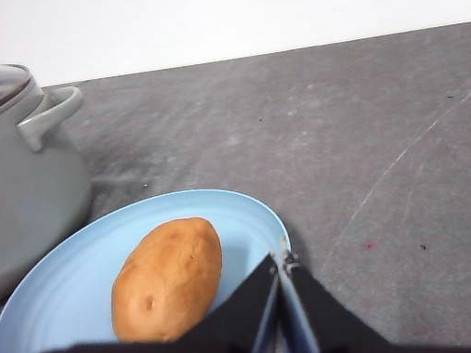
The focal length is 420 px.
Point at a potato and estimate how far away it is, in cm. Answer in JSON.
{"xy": [164, 287], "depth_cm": 24.0}
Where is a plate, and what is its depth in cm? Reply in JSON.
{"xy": [59, 308], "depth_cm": 30.5}
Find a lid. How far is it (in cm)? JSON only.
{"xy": [16, 78], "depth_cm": 36.5}
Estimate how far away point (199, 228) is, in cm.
27.7
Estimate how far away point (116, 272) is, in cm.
33.0
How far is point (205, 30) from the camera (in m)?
0.773
